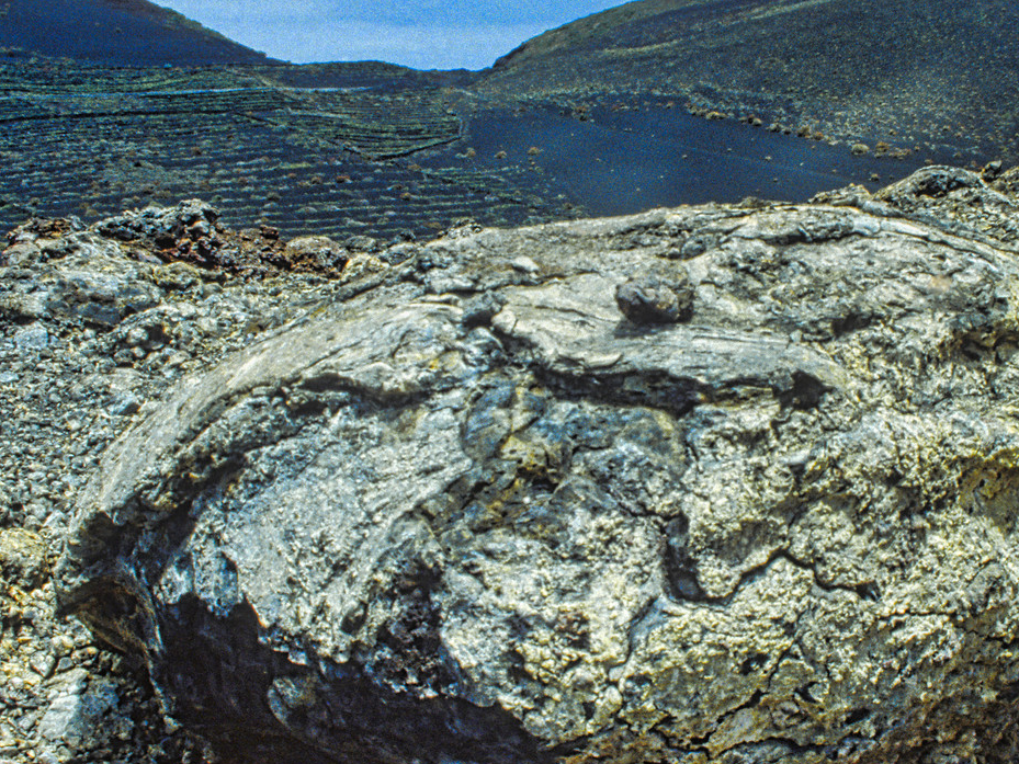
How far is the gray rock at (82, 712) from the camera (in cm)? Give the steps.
Opposite edges: (105, 677), (67, 749)
Physical span ≈ 23.7 cm
Span in the image = √((105 − 67)² + (749 − 677)²) = 81 px
Focal length ≈ 960 px
Distance = focal length × physical span / span in the image = 960 × 23.7 / 81 = 280.9 cm
